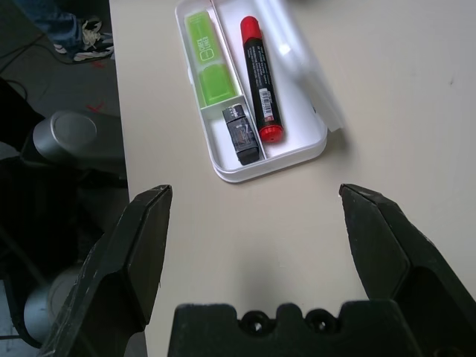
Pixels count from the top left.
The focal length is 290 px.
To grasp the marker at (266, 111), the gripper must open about 0.017 m.
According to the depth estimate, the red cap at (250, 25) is 0.253 m from the camera.
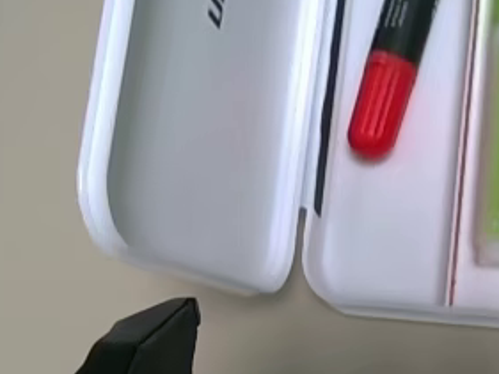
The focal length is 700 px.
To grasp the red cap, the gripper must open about 0.016 m.
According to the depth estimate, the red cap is 0.228 m from the camera.
